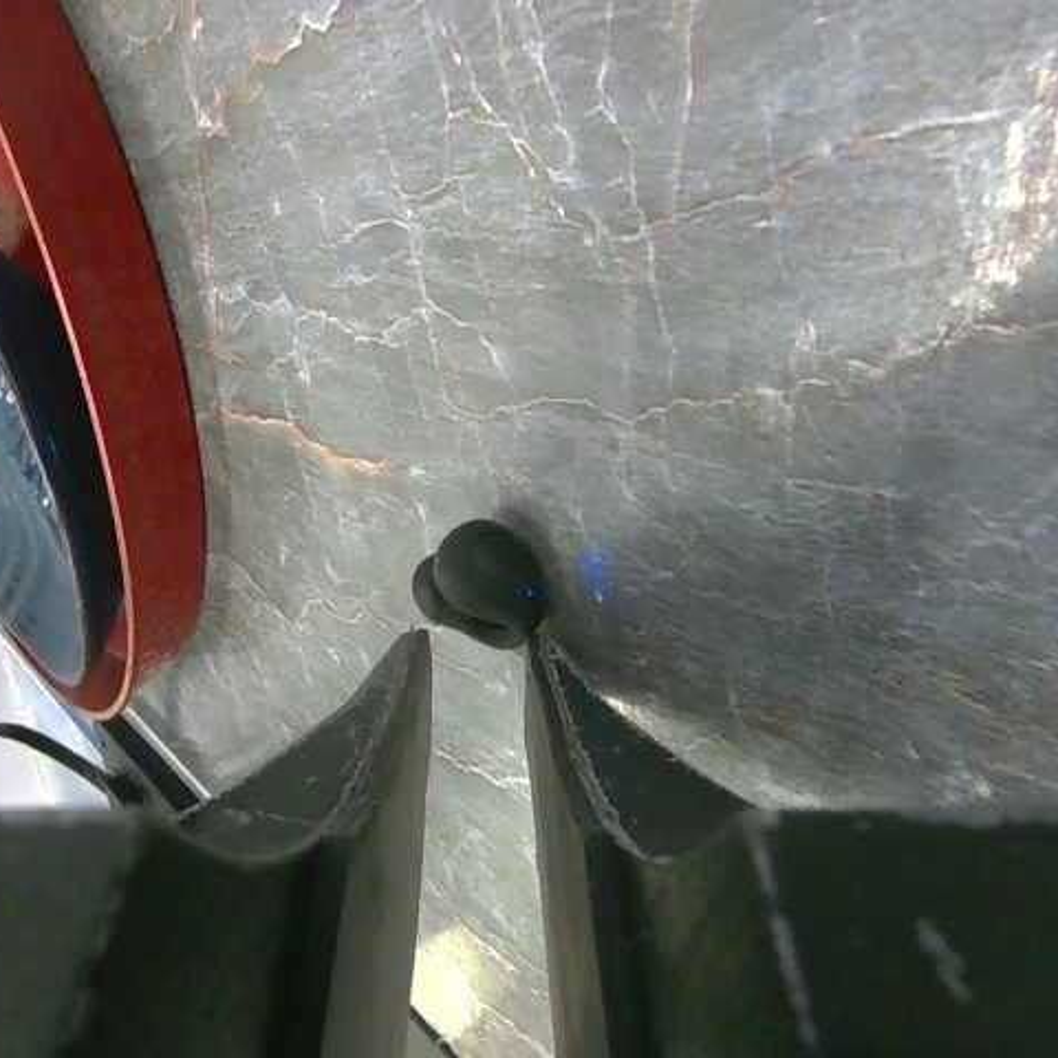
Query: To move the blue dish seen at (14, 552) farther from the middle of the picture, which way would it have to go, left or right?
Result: left
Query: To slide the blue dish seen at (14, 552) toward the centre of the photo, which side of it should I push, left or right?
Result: left
